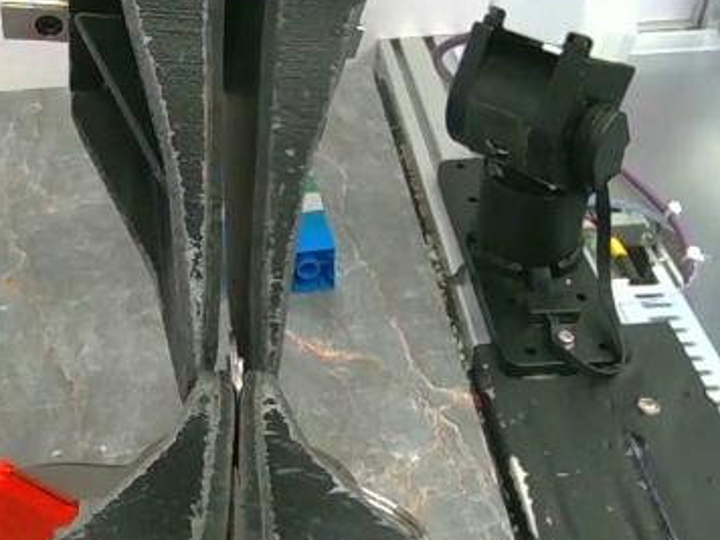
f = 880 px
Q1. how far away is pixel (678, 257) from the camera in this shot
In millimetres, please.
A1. 559 millimetres

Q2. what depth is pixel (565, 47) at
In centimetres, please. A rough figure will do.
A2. 44 centimetres

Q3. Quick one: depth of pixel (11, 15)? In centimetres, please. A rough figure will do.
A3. 18 centimetres

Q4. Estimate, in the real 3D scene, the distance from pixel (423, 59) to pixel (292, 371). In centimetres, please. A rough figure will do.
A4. 37 centimetres

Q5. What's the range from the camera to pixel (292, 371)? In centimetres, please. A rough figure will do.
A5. 48 centimetres

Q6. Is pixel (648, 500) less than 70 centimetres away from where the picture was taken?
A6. Yes

